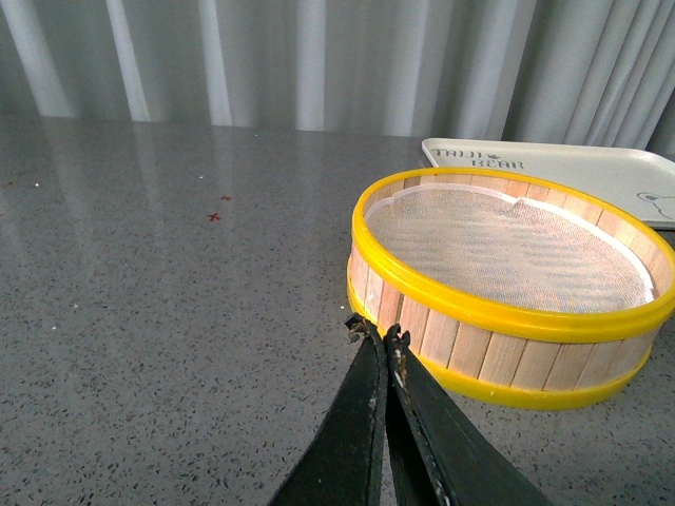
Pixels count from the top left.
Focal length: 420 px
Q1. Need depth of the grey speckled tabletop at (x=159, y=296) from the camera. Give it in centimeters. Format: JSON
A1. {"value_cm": 31.6}

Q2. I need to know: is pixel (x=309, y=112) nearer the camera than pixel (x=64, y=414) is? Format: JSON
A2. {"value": false}

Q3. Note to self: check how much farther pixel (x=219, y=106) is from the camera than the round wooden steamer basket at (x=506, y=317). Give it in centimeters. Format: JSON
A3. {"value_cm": 48.8}

